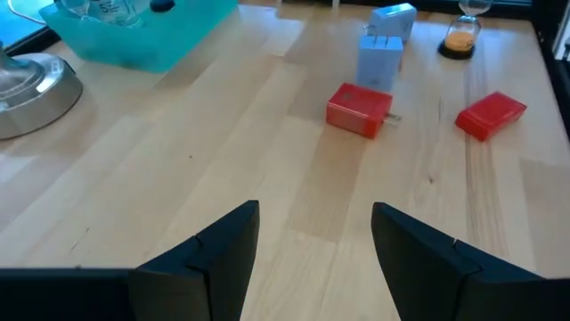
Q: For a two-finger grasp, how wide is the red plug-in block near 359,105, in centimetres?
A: 5.7
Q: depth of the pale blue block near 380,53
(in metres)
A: 0.309
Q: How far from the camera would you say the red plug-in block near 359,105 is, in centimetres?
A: 29.1
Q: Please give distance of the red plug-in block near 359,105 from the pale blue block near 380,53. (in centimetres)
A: 6.9
